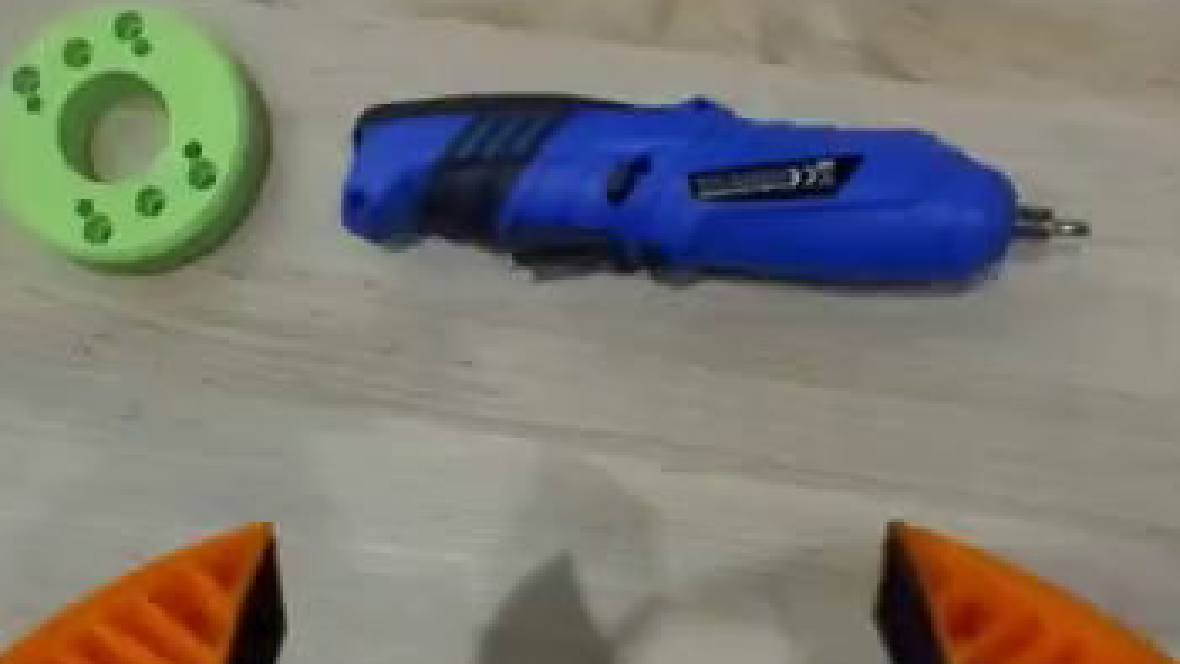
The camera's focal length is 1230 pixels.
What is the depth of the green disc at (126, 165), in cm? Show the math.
Real size ≈ 8.8 cm
Opposite edges: (126, 8), (126, 267)
Apparent size = 267 − 8 = 259 px
Distance from the camera = focal length × real size / apparent size = 1230 × 8.8 / 259 = 41.8 cm
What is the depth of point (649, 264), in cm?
38.2
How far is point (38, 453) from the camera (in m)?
0.417
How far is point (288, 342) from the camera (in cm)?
41.3
